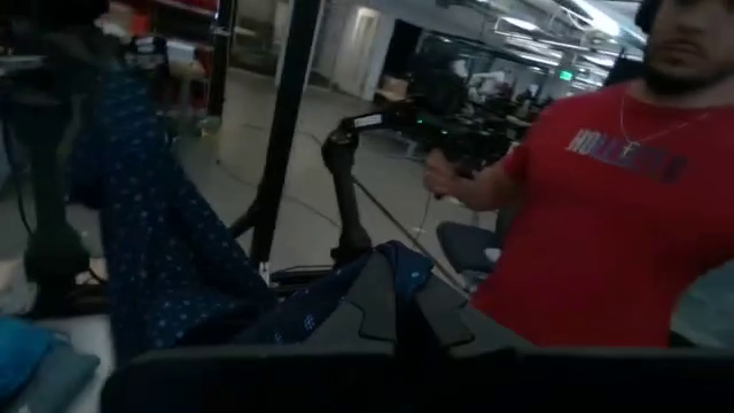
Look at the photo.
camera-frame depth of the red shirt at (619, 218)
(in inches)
Roughly 20.5 inches.
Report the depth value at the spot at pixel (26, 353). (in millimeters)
I'd say 539 millimeters.
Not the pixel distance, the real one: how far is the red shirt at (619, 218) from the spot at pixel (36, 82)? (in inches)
Around 28.7 inches.
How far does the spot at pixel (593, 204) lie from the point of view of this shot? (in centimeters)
It's 54.6 centimeters away.
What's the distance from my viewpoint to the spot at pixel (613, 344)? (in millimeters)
The spot at pixel (613, 344) sits about 551 millimeters away.
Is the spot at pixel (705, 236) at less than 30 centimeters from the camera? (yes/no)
no
